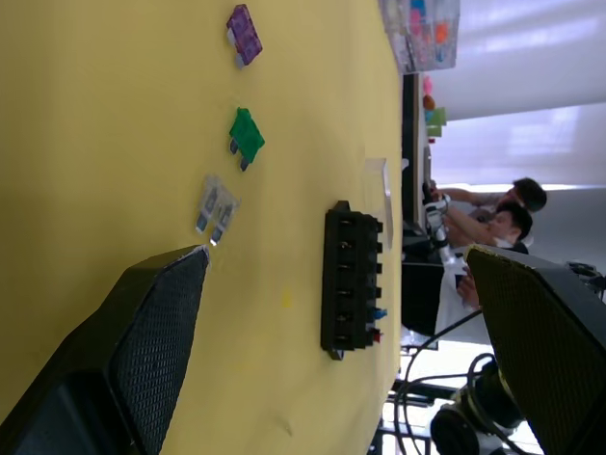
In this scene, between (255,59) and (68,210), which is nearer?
(68,210)

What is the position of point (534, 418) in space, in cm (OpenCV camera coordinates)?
(4.5, 3.7, 7.3)

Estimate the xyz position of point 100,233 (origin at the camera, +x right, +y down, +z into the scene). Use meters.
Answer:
(-0.046, 0.001, 0.086)

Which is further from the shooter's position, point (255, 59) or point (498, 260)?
point (255, 59)

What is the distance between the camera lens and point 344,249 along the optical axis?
251 mm

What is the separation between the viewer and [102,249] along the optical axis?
86mm

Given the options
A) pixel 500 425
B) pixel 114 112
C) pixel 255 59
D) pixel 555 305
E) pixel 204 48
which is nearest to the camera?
pixel 555 305

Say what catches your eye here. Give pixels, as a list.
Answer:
- clear cover [379,185]

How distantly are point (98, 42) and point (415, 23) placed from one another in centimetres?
62.7

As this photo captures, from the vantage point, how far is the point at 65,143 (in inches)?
3.08

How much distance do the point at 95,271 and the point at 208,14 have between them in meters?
0.093

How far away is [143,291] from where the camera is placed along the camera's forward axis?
0.070 metres

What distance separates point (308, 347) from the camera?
8.83 inches

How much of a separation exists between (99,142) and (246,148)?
0.224 feet

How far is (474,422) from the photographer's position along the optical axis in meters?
0.424

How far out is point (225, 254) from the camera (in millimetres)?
137

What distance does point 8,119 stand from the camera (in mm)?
68

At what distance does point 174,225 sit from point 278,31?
0.393ft
